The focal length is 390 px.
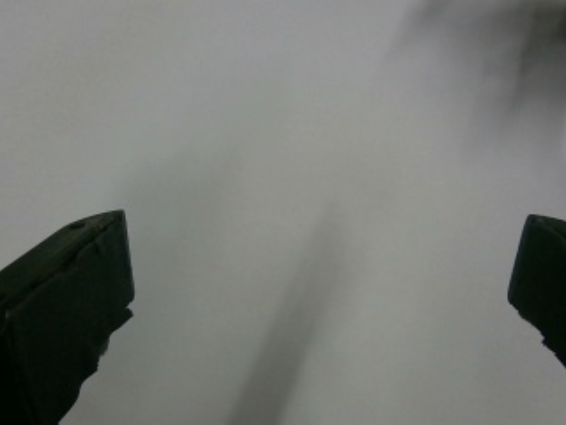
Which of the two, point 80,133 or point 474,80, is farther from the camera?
point 474,80

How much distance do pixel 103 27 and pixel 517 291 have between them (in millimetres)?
287

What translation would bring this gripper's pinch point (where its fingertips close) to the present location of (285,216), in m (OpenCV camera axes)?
(-0.009, -0.005, 0.103)

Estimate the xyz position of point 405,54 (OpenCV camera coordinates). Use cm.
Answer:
(8.9, -11.5, 27.8)

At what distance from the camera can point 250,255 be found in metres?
0.205

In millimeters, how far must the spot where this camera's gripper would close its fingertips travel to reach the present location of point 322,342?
96

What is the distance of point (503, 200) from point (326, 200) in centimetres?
11.1

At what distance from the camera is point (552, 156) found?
252 mm

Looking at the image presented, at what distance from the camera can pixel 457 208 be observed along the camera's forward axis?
0.229 m

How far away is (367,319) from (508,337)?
7.7cm

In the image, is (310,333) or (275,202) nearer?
(310,333)

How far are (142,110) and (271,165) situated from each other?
0.287ft

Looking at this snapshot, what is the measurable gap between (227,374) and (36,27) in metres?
0.255

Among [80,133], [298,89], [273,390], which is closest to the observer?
[273,390]

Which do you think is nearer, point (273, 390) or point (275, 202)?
point (273, 390)

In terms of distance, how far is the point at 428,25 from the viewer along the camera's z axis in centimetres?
29.2

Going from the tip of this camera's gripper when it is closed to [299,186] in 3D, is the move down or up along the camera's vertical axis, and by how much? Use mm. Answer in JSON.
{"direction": "up", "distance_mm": 23}

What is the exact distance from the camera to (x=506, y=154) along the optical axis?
249 mm

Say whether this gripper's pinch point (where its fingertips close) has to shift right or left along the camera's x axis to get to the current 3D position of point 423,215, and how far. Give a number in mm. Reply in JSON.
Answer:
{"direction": "right", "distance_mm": 73}

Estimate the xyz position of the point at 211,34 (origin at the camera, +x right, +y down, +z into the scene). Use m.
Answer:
(-0.050, -0.125, 0.269)

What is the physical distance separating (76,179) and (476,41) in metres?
0.296

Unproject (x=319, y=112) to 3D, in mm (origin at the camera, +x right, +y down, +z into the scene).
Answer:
(23, -65, 249)

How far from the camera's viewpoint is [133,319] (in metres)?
0.186

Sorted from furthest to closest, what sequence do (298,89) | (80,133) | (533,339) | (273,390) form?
(298,89) > (80,133) > (533,339) > (273,390)

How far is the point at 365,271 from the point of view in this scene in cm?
20.8

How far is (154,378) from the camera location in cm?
17.7

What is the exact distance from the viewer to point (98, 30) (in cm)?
26.0
